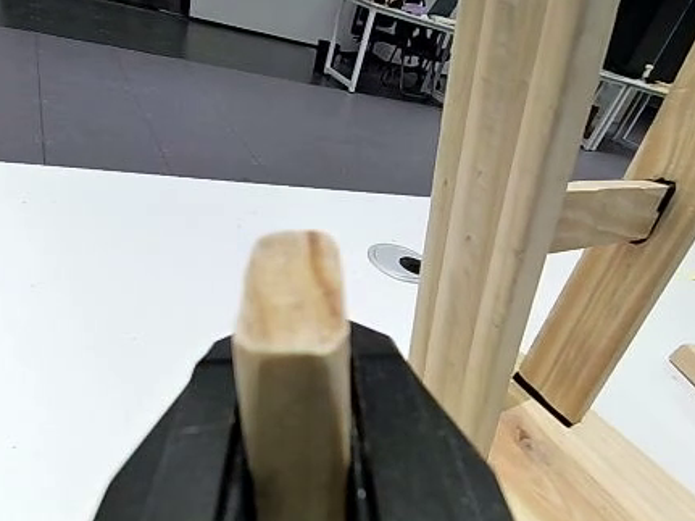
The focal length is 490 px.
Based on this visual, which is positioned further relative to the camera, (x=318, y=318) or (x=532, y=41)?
(x=532, y=41)

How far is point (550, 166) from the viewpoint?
0.134m

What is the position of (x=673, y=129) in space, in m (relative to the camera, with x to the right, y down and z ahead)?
(0.146, -0.057, 0.233)

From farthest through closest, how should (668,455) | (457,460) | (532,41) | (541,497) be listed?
(668,455) → (541,497) → (532,41) → (457,460)

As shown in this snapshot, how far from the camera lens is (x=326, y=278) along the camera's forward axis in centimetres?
6.9

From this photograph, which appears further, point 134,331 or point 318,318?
point 134,331

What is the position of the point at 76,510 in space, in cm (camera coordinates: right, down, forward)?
(-10.0, 9.2, 16.8)

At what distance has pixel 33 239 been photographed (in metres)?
0.307

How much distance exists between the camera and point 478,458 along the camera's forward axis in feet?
0.192

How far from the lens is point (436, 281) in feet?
0.546

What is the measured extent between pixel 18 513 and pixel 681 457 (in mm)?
357

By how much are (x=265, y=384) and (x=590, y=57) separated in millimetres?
116

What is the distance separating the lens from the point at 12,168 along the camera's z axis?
376mm

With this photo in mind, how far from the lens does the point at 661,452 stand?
0.978ft

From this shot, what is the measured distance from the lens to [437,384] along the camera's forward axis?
17.6cm

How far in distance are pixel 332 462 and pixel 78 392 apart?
200 mm

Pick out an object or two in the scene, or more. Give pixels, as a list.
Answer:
- crossbar (294,357)

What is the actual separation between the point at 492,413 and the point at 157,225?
284mm
